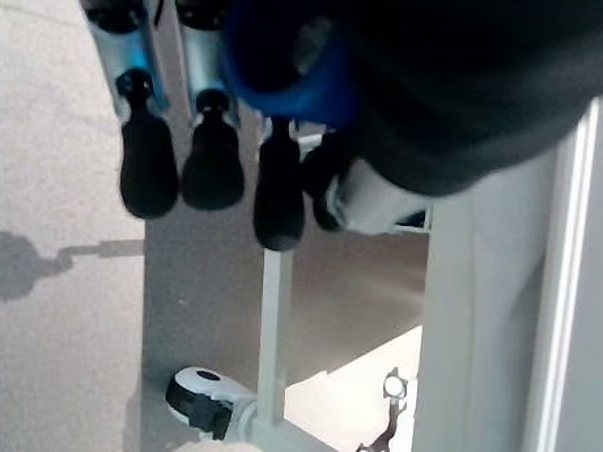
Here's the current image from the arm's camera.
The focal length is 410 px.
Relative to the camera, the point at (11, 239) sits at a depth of forty-five centimetres.
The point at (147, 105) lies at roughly twelve centimetres from the camera.
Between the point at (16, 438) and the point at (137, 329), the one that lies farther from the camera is the point at (137, 329).
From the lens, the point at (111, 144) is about fifty-three centimetres away.
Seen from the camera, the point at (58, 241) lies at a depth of forty-eight centimetres.
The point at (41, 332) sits forty-seven centimetres from the camera.
